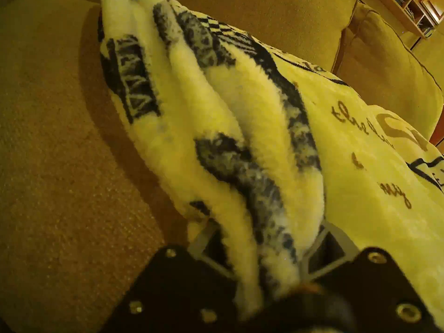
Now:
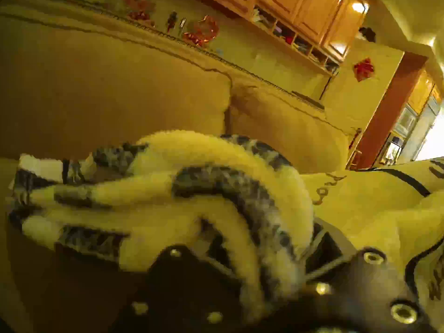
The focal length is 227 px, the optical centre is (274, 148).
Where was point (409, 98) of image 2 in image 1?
out of view
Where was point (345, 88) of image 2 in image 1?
[433, 54]
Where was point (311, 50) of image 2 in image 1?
[408, 3]
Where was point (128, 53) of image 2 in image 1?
out of view
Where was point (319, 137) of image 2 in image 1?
[423, 88]
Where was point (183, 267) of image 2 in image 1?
on the gripper
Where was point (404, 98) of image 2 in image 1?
out of view
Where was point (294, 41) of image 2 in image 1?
out of view
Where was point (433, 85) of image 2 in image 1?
out of view
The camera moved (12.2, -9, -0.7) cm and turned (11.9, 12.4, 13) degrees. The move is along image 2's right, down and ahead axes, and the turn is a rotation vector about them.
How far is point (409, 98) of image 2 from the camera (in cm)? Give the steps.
Match in image 1: out of view, so can't triangulate
Depth by eye ≈ 340.9 cm
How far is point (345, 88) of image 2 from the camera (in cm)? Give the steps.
Match in image 1: (433, 54)
Lens distortion: too large to triangulate
Depth by eye ≈ 296.8 cm
